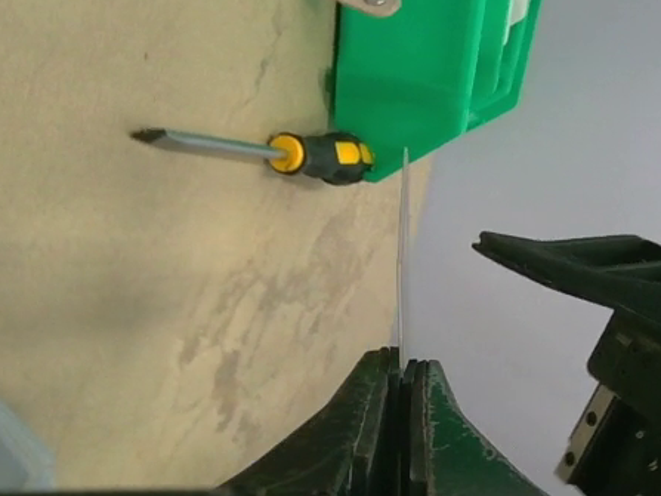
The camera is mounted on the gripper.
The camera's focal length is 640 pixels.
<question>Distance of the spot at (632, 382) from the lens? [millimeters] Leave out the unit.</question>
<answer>227</answer>
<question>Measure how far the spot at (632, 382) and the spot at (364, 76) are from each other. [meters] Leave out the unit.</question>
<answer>0.218</answer>
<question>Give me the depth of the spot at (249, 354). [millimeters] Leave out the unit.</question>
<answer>360</answer>
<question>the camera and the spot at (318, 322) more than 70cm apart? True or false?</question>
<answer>False.</answer>
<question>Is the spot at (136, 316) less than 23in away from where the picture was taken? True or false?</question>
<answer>True.</answer>
